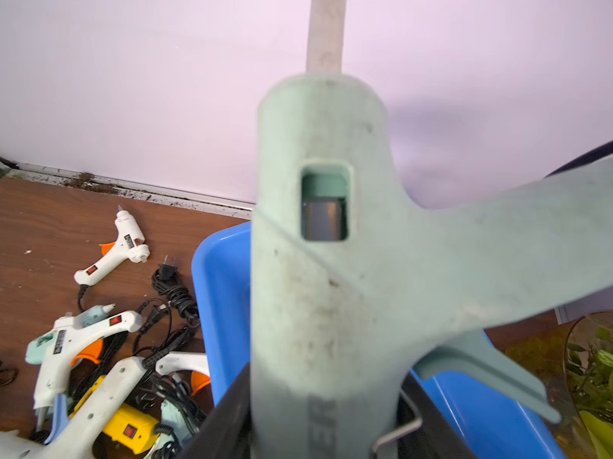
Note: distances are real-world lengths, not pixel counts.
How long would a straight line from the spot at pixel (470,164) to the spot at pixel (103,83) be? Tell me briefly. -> About 47.7 cm apart.
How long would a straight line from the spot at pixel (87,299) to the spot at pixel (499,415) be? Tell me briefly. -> About 62.1 cm apart.
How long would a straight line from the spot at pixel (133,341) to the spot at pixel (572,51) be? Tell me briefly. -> About 62.7 cm apart.
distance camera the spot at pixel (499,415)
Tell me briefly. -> Approximately 27.9 cm.
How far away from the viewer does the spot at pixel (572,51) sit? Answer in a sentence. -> The spot at pixel (572,51) sits about 21.0 cm away.
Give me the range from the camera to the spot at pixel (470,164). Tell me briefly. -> Maybe 31.7 cm.
